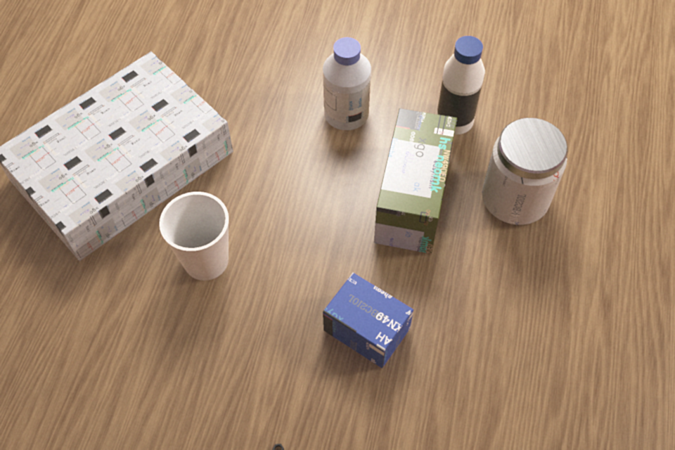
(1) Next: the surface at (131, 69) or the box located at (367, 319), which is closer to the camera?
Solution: The box located at (367, 319)
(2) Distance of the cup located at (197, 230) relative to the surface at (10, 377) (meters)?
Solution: Approx. 0.240 m
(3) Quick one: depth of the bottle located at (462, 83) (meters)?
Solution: Approx. 0.897 m
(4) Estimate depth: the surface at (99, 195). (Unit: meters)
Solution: Approx. 0.863 m
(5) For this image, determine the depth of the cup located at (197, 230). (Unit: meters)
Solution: Approx. 0.877 m
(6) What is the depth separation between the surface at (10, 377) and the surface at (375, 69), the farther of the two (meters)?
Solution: Approx. 0.206 m
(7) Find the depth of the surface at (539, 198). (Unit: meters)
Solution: Approx. 0.860 m
